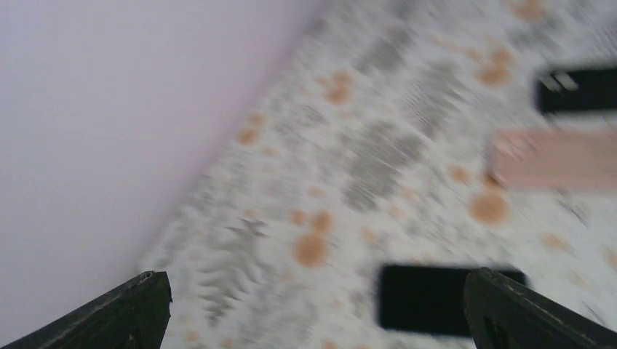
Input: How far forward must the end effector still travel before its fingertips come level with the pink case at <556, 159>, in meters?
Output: 0.264 m ahead.
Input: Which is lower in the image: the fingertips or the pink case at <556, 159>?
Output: The fingertips are lower in the image.
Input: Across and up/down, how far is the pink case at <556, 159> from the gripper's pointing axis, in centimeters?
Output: It's 27.8 cm right and 6.5 cm down in the gripper's frame.
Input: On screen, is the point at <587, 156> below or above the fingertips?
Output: The point at <587, 156> appears above the fingertips in the picture.
